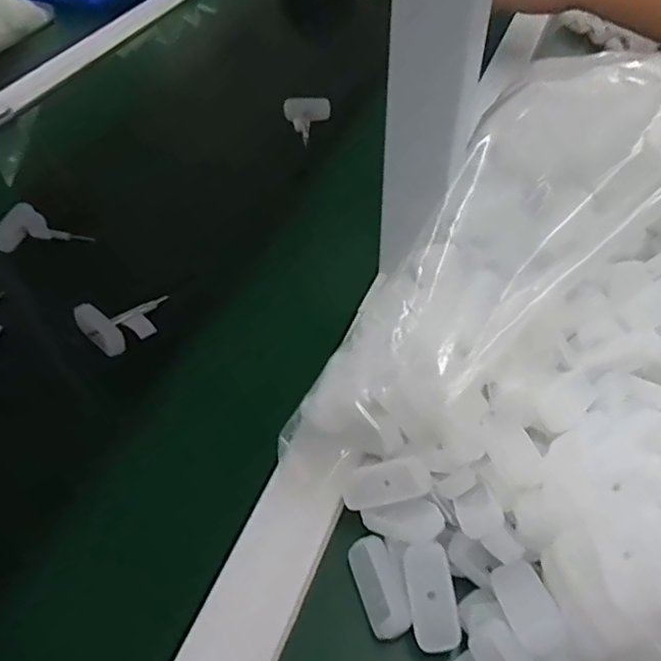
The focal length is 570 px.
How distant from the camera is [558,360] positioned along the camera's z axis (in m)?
0.297

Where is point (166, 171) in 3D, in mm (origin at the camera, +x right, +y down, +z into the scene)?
(-246, -237, 883)

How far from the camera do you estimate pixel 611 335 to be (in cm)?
29.8

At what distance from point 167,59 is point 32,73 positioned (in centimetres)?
20.9

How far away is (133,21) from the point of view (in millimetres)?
795

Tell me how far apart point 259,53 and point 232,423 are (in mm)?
597

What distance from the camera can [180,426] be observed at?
57.8 centimetres

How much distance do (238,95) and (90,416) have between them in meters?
0.593

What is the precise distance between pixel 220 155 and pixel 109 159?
0.556ft

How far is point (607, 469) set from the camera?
234 millimetres

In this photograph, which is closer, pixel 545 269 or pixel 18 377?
pixel 545 269

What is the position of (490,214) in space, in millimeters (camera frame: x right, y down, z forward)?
(102, -72, 361)

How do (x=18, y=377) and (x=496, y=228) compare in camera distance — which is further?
(x=18, y=377)

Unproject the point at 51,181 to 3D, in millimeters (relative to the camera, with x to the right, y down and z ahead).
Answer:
(-367, -193, 775)

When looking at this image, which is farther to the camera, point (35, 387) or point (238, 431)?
point (238, 431)

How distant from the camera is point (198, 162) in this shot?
0.906 m

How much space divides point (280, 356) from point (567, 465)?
17.52 inches

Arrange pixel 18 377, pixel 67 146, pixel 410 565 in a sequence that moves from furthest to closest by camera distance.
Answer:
pixel 67 146 → pixel 18 377 → pixel 410 565

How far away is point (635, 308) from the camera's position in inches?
11.86

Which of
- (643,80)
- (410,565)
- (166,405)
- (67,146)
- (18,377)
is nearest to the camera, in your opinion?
(410,565)

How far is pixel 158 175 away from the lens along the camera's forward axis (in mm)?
876

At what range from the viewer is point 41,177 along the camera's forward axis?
767 millimetres

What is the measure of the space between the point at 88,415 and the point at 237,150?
1.801ft
